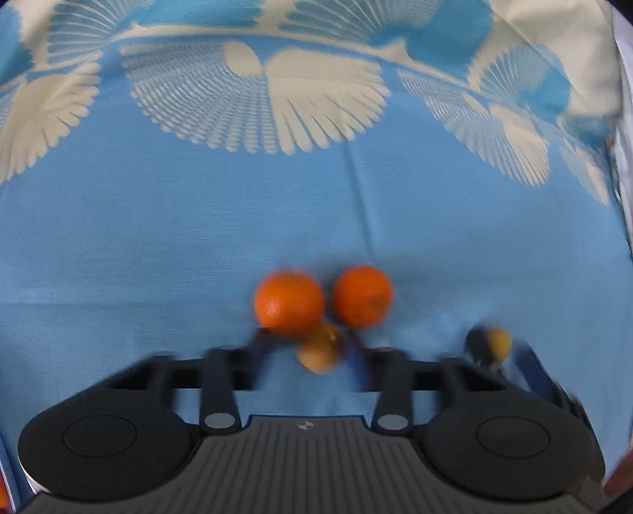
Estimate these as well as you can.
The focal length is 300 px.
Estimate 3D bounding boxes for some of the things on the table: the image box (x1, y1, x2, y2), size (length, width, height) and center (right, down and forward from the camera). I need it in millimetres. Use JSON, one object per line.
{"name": "orange fruit", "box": [297, 323, 342, 374], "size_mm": [26, 21, 19], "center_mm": [1, 50, 154]}
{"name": "orange fruit", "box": [333, 266, 393, 328], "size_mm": [33, 32, 21], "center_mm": [26, 25, 168]}

